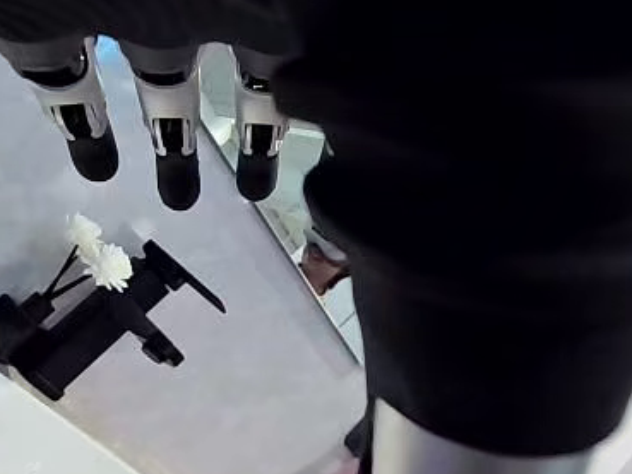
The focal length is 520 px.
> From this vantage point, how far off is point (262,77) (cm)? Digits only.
13.7
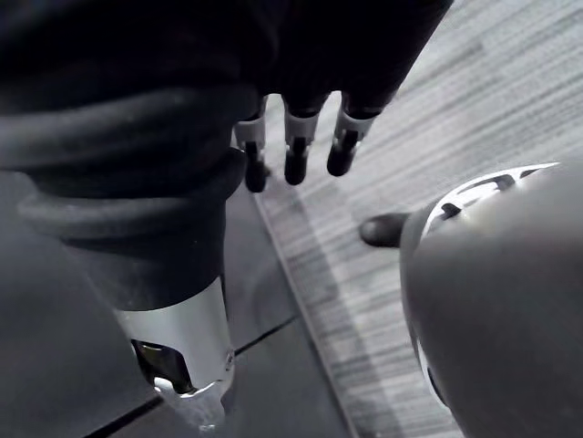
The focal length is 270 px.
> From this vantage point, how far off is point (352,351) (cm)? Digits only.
61.1
